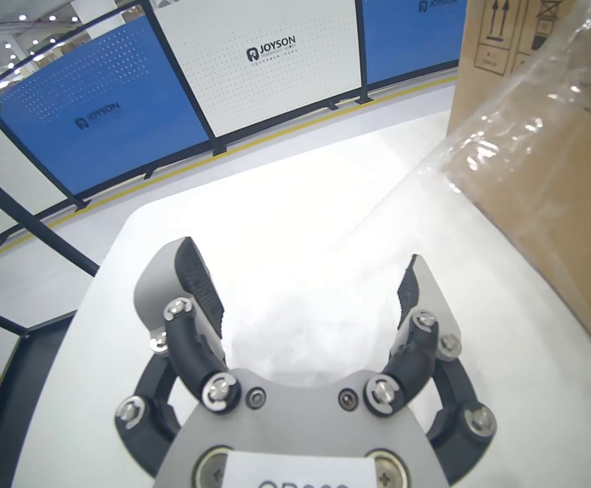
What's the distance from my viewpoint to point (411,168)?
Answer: about 26.3 centimetres
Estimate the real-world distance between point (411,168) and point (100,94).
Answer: about 232.0 centimetres
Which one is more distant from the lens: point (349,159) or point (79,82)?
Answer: point (79,82)
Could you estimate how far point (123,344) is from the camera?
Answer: about 19.9 centimetres
